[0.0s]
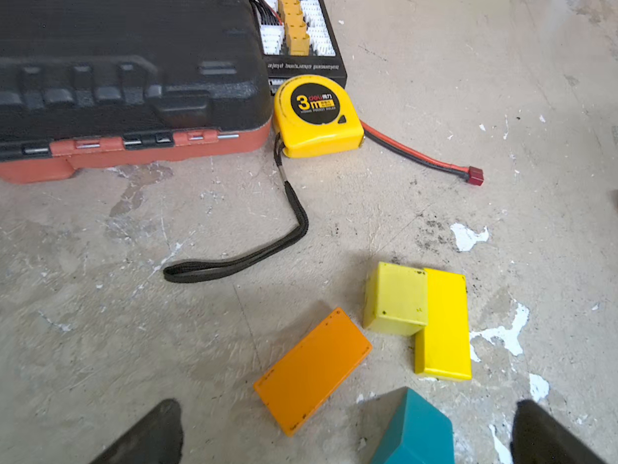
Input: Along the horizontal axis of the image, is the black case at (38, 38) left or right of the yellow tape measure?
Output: left
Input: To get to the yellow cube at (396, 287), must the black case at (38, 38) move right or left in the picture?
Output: right
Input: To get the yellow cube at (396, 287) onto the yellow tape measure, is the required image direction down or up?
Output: up
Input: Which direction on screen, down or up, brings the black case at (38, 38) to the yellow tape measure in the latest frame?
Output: down
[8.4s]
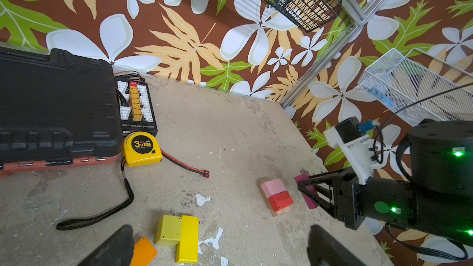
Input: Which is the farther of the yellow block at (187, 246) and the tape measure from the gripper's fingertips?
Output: the tape measure
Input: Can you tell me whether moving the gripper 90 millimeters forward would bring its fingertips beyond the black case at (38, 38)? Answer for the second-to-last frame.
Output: no
